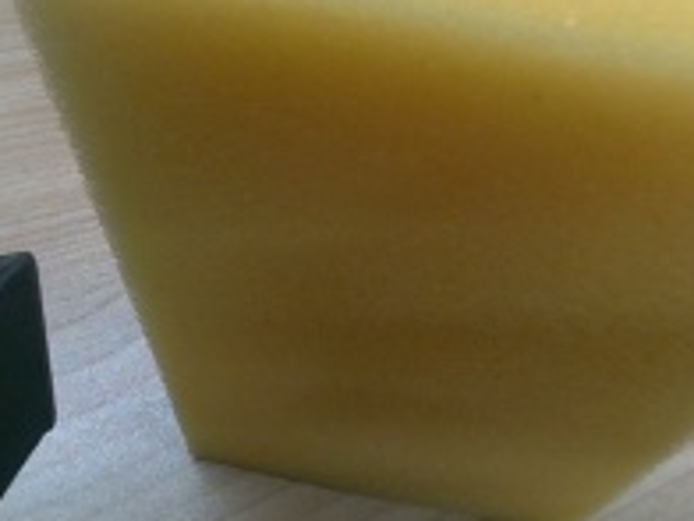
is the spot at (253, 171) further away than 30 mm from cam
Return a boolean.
True
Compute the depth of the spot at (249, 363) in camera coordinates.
99 mm
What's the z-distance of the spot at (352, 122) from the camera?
57 mm
